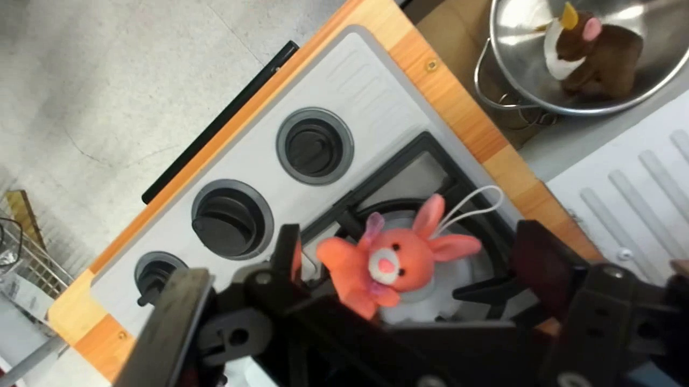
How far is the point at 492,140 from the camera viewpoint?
237 mm

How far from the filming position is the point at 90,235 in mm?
1049

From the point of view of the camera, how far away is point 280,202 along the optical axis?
0.848ft

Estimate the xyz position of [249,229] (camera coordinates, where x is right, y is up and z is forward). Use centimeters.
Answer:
(-6.1, -2.3, 25.6)

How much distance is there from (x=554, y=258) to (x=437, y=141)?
0.358 ft

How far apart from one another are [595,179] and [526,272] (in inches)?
4.64

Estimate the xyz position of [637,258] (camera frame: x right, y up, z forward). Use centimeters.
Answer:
(17.9, -3.9, 24.1)

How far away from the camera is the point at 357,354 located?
0.08 meters

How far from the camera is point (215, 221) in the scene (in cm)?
24.9

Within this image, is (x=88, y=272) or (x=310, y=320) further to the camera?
(x=88, y=272)

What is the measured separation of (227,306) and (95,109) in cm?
102.1

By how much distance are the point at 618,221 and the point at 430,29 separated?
7.20 inches

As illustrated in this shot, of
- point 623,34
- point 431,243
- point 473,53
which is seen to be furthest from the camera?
point 473,53

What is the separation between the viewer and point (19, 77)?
94.2 centimetres

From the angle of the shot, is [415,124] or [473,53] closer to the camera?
[415,124]

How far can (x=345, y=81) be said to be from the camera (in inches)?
9.03

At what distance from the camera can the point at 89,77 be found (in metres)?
0.91

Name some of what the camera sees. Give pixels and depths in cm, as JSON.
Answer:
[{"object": "stove", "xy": [365, 91], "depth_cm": 22.9}]
